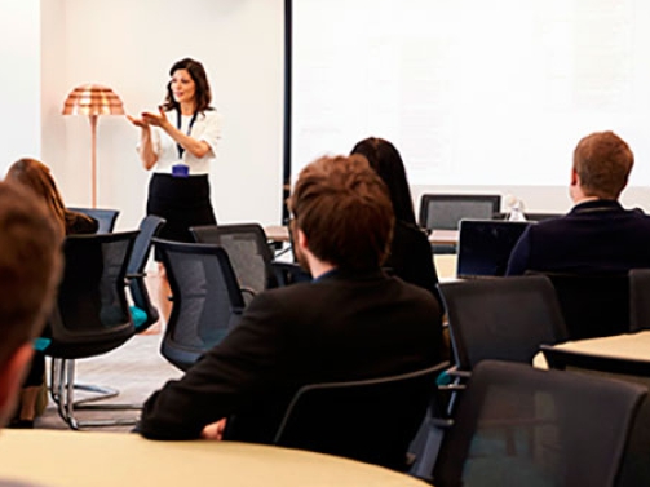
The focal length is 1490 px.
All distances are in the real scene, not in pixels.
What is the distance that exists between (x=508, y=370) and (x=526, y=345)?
5.36ft

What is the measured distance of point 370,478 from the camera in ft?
8.92

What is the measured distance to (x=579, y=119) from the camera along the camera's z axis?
38.1 ft

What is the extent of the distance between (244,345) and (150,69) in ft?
30.7

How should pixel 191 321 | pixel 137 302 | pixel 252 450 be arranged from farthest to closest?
pixel 137 302
pixel 191 321
pixel 252 450

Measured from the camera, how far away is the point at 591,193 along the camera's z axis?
17.5ft

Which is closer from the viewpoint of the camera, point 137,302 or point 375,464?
point 375,464

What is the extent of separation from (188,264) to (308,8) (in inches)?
239

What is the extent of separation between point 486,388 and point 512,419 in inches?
3.6

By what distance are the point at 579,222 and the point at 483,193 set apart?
6569 millimetres

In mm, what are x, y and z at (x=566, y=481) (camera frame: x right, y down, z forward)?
(473, 466, 2924)

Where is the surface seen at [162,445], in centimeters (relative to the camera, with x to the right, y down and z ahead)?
(-33, 41, 297)

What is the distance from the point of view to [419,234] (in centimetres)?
556

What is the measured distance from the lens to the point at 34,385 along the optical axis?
6.86m

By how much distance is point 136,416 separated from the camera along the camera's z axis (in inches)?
292

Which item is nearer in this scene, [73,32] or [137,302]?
[137,302]

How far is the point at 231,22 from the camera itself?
12062 mm

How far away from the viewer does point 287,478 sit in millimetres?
2679

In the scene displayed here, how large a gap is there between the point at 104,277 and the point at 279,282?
86cm

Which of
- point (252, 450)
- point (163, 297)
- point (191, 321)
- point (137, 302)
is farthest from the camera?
point (163, 297)

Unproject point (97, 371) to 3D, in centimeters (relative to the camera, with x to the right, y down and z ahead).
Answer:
(-137, 77, 887)

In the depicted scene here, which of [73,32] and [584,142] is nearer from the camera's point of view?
[584,142]

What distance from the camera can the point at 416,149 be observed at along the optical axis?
39.2ft
